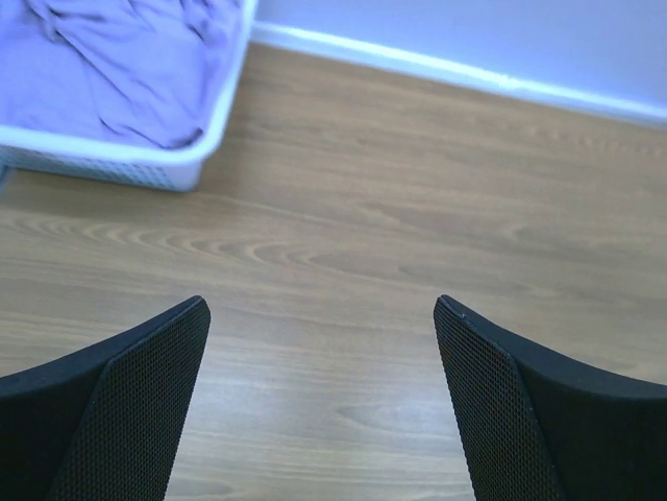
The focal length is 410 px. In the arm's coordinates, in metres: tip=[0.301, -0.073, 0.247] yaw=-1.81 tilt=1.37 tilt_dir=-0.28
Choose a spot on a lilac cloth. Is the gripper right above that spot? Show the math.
Lilac cloth: pixel (128, 72)
Going straight down, the gripper lands at: (283, 398)
Gap right in the picture ≈ -0.173 m
Gap up in the picture ≈ 0.294 m
Picture right, in the arm's axes = (cos(yaw), sin(yaw)) = (cos(-1.81), sin(-1.81)) = (-0.237, -0.972)
Picture up, in the arm's axes = (-sin(yaw), cos(yaw)) = (0.972, -0.237)
Move = gap right × picture right + gap up × picture up = -0.173 × (-0.237, -0.972) + 0.294 × (0.972, -0.237) = (0.327, 0.098) m
Target = tip + move = (0.301, -0.073) + (0.327, 0.098) = (0.628, 0.025) m
Length of the move = √(0.327² + 0.098²) = 0.341 m
Lined up (within 0.02 m)? 0.341 ≥ 0.02, so no
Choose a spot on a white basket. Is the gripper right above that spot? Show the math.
White basket: pixel (47, 150)
Going straight down, the gripper lands at: (283, 398)
Gap right in the picture ≈ -0.198 m
Gap up in the picture ≈ 0.166 m
Picture right, in the arm's axes = (cos(yaw), sin(yaw)) = (cos(-1.81), sin(-1.81)) = (-0.237, -0.972)
Picture up, in the arm's axes = (-sin(yaw), cos(yaw)) = (0.972, -0.237)
Move = gap right × picture right + gap up × picture up = -0.198 × (-0.237, -0.972) + 0.166 × (0.972, -0.237) = (0.208, 0.153) m
Target = tip + move = (0.301, -0.073) + (0.208, 0.153) = (0.509, 0.080) m
Length of the move = √(0.208² + 0.153²) = 0.258 m
Lined up (within 0.02 m)? 0.258 ≥ 0.02, so no
